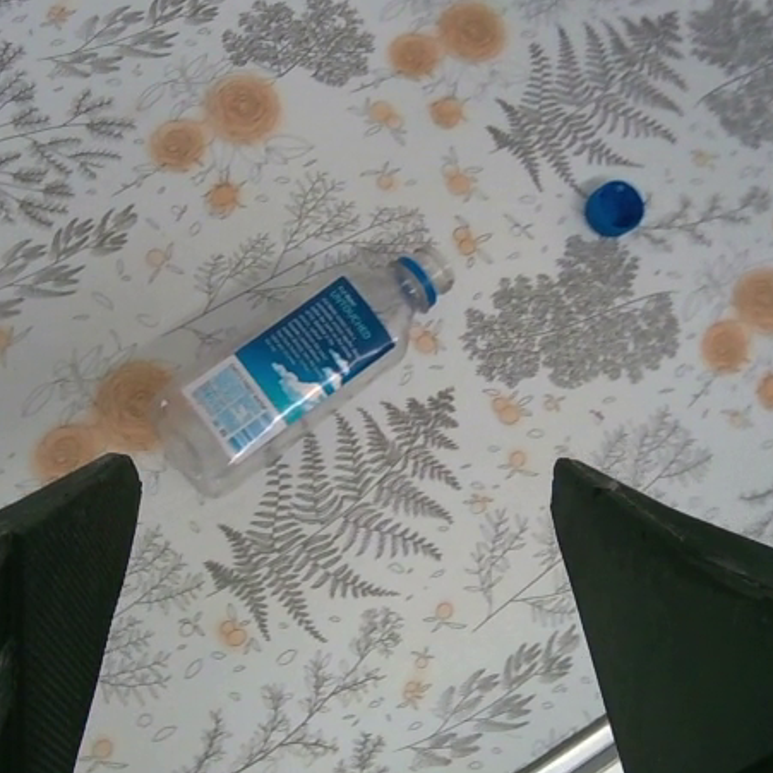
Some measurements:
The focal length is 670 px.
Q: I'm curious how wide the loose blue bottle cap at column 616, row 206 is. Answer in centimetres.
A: 3
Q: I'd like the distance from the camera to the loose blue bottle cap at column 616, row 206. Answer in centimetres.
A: 38
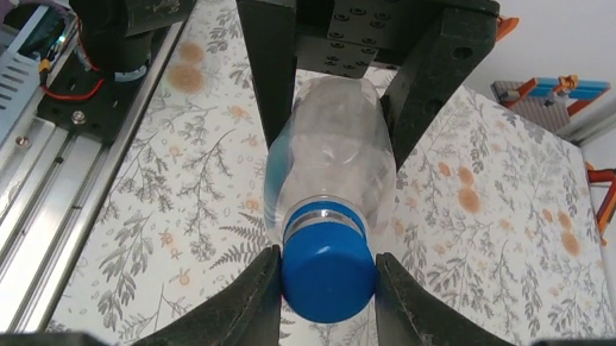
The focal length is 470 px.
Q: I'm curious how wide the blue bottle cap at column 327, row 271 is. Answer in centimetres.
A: 3
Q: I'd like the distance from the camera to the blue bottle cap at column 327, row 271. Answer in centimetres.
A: 14
